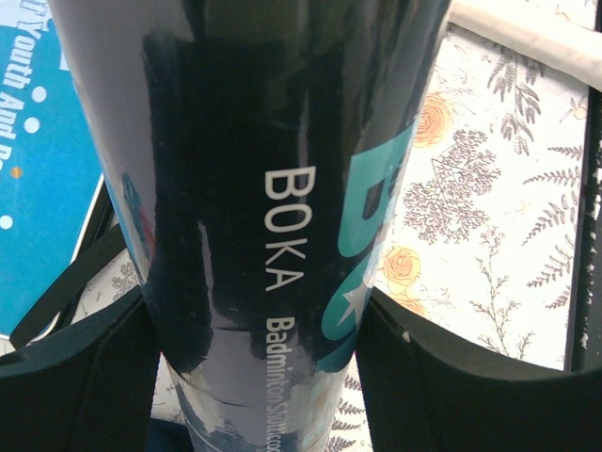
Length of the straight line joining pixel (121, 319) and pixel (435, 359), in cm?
Looks like 7 cm.
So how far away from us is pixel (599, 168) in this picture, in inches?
Somewhere near 11 in.
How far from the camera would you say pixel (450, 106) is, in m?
Its depth is about 0.30 m.
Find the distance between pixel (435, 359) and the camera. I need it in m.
I'd say 0.08 m.
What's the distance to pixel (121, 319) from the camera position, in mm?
It's about 95 mm away.
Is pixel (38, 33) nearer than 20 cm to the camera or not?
nope
